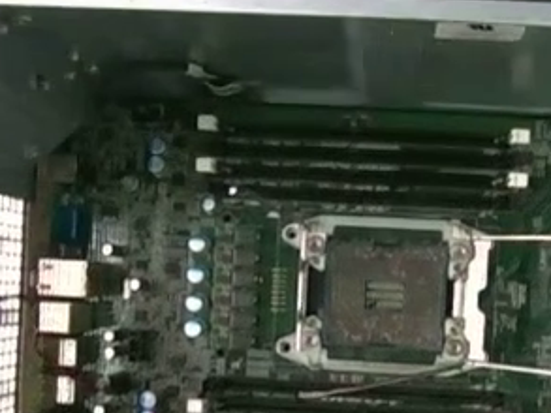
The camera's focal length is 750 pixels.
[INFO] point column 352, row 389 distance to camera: 14 in
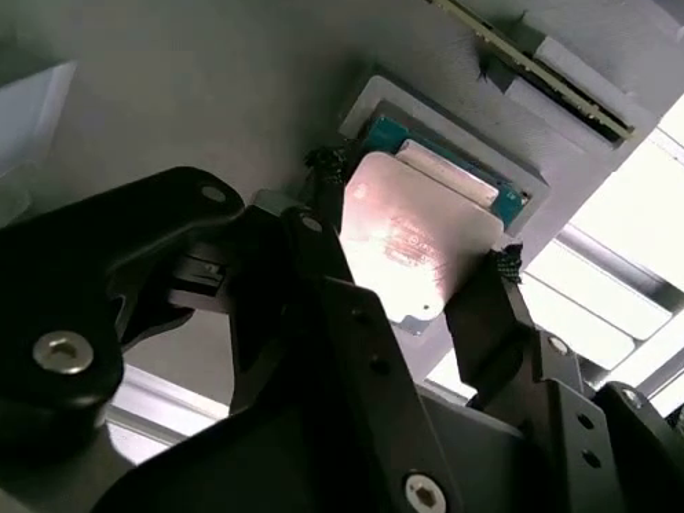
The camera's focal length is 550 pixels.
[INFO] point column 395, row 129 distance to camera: 5 in
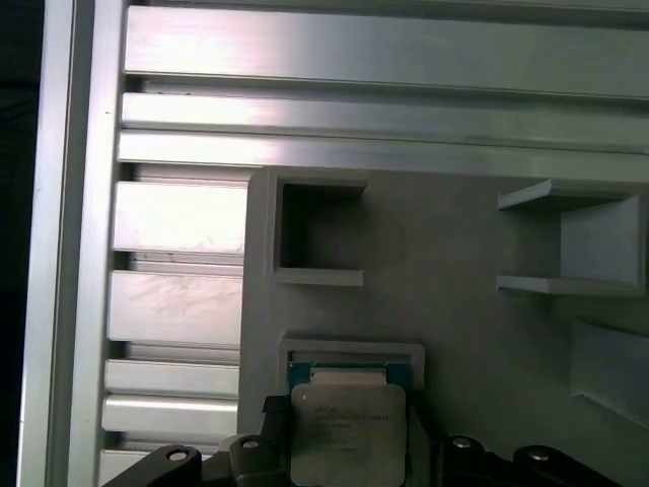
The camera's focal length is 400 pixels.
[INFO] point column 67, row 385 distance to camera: 7 in
